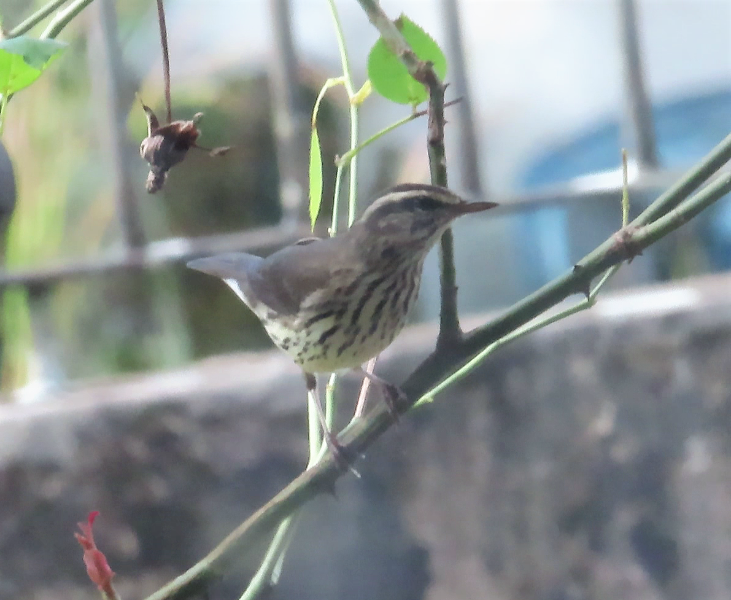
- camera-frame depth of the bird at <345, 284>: 47.6 cm
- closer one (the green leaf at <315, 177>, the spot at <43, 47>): the spot at <43, 47>
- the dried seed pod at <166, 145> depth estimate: 34.1 cm
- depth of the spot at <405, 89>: 34.3 cm
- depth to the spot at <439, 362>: 34.7 cm
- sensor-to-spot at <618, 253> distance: 33.6 cm
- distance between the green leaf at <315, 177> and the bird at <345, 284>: 11.0 cm
